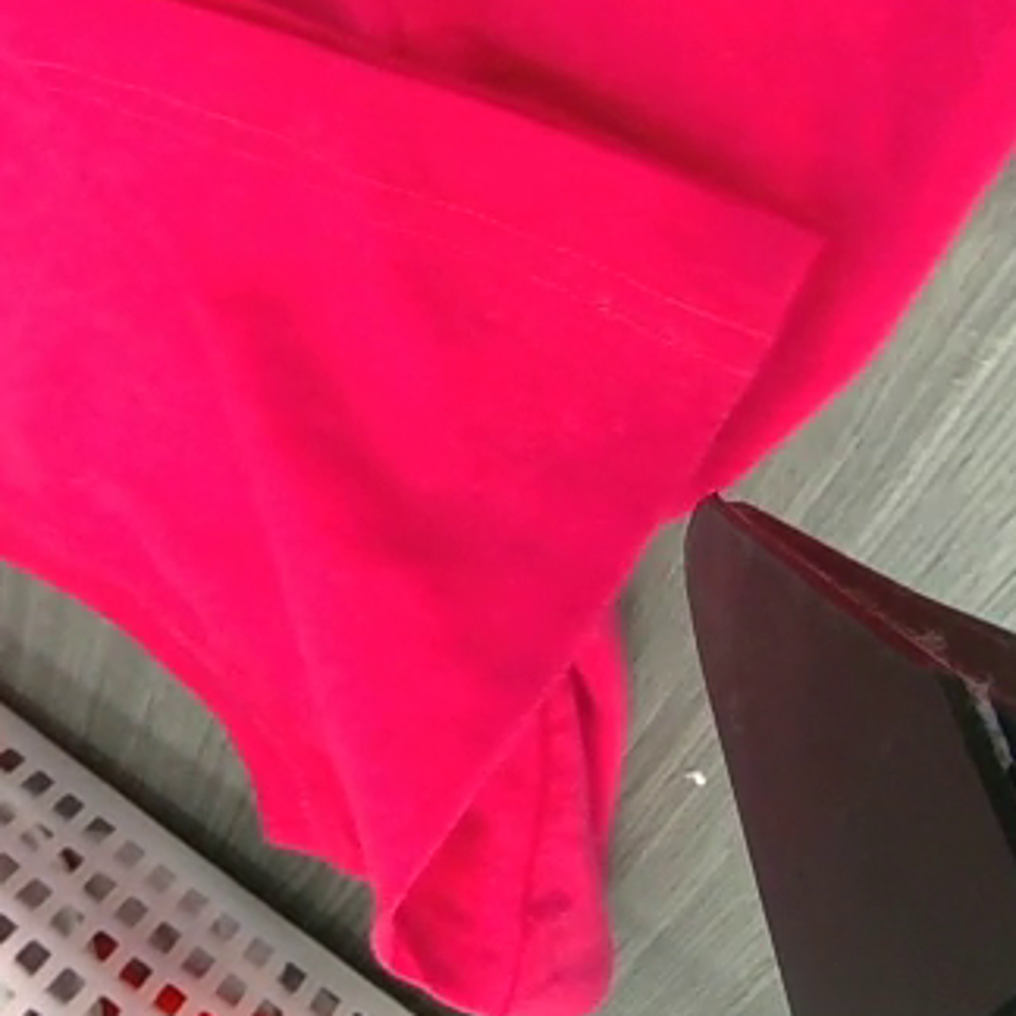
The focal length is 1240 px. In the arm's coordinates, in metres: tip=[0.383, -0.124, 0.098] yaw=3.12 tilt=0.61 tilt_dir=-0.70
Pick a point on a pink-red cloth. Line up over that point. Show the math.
Pink-red cloth: pixel (305, 101)
Going straight down, the gripper lands at: (529, 308)
Gap right in the image ~ -0.045 m
Gap up in the image ~ 0.026 m
Image right, in the arm's axes = (cos(yaw), sin(yaw)) = (cos(3.12), sin(3.12)) = (-1.000, 0.022)
Image up, in the arm's axes = (-sin(yaw), cos(yaw)) = (-0.022, -1.000)
Move = gap right * image right + gap up * image up = -0.045 * (-1.000, 0.022) + 0.026 * (-0.022, -1.000) = (0.044, -0.027) m
Target = tip + move = (0.383, -0.124) + (0.044, -0.027) = (0.427, -0.151) m
Length of the move = sqrt(0.044**2 + (-0.027)**2) = 0.052 m
Already lined up (within 0.02 m)? 0.052 >= 0.02, so no
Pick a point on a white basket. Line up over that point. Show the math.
White basket: pixel (83, 970)
Going straight down, the gripper lands at: (529, 308)
Gap right in the image ~ -0.082 m
Gap up in the image ~ -0.175 m
Image right, in the arm's axes = (cos(yaw), sin(yaw)) = (cos(3.12), sin(3.12)) = (-1.000, 0.022)
Image up, in the arm's axes = (-sin(yaw), cos(yaw)) = (-0.022, -1.000)
Move = gap right * image right + gap up * image up = -0.082 * (-1.000, 0.022) + (-0.175) * (-0.022, -1.000) = (0.086, 0.173) m
Target = tip + move = (0.383, -0.124) + (0.086, 0.173) = (0.469, 0.049) m
Length of the move = sqrt(0.086**2 + 0.173**2) = 0.193 m
Already lined up (within 0.02 m)? 0.193 >= 0.02, so no
